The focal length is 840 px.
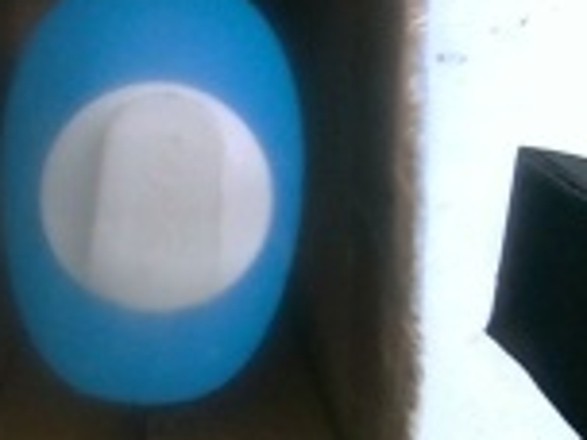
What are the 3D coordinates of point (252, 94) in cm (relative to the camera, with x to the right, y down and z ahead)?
(-0.7, -2.0, 13.2)

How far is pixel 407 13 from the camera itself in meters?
0.144

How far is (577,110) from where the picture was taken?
33.0cm

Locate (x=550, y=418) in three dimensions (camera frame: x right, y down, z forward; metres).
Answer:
(0.095, 0.075, 0.360)

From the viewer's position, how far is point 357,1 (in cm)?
16.8

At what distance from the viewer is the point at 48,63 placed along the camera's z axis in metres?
0.131

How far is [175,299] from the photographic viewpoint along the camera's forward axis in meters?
0.118

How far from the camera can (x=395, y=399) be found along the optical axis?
16.3cm

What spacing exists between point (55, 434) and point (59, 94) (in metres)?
0.109

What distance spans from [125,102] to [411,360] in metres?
0.080

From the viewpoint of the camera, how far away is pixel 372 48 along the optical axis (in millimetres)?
157

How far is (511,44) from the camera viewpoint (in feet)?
1.049

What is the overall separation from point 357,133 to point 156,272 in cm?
6.8

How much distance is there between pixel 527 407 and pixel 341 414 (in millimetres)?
183

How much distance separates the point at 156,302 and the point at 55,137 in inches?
1.07

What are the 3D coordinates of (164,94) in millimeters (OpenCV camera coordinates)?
(-17, -16, 107)

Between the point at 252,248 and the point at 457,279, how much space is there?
230 millimetres

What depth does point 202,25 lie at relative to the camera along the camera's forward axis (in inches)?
5.27
